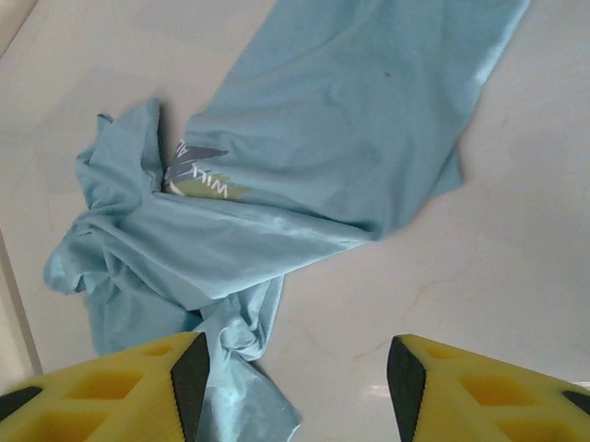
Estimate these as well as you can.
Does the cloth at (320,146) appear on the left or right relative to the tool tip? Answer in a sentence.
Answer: Relative to my fingers, the cloth is on my right.
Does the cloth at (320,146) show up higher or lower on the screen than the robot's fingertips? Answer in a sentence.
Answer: In the picture, the cloth at (320,146) appears higher than the robot's fingertips.
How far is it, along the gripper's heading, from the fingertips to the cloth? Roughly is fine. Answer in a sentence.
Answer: The remaining forward travel before the fingers are even with the cloth is 20 cm.
